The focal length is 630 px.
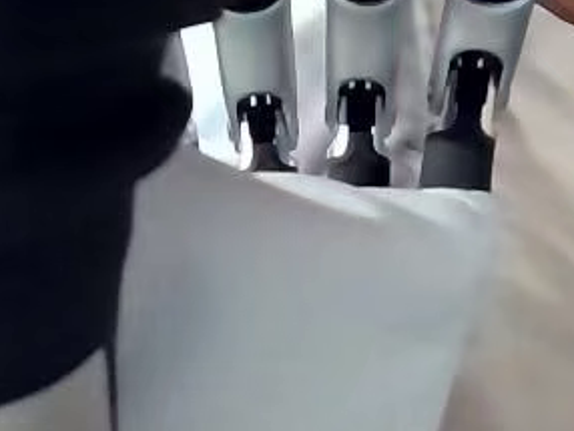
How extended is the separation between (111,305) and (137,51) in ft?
0.098

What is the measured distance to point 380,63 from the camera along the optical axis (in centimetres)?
15.9

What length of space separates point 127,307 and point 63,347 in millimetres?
40

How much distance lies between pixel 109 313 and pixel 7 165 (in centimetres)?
2.3

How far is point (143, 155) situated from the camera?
0.212 ft

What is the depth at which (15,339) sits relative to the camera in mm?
64

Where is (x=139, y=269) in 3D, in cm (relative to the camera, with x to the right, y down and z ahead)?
(-2.6, 0.9, 11.0)

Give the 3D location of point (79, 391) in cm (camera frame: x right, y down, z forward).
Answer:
(-2.3, 2.0, 7.1)

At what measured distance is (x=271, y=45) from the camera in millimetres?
152

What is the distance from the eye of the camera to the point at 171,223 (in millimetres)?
111

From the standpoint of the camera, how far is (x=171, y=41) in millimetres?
64

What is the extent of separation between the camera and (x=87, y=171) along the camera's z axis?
61mm

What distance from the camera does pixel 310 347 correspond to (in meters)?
0.126

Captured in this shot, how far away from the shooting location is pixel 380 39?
0.505 ft

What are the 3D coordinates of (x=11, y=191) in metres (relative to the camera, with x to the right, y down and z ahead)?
(-0.025, -0.002, 0.058)
